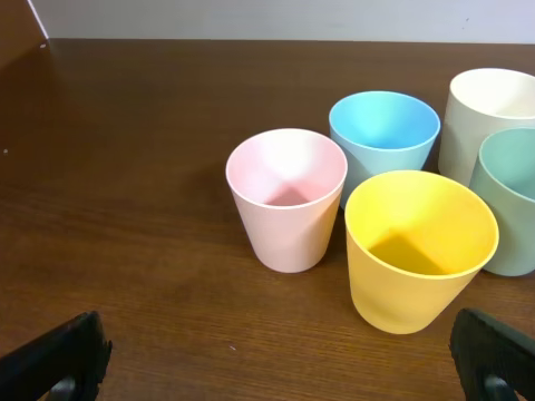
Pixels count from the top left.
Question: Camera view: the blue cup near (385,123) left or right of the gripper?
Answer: right

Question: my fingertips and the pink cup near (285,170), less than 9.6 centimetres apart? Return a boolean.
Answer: false

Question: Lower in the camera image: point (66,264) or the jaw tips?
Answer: the jaw tips

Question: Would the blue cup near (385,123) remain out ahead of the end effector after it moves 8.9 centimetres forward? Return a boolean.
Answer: true

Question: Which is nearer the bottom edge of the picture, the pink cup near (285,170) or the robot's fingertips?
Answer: the robot's fingertips

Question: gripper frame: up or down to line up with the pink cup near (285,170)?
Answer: down

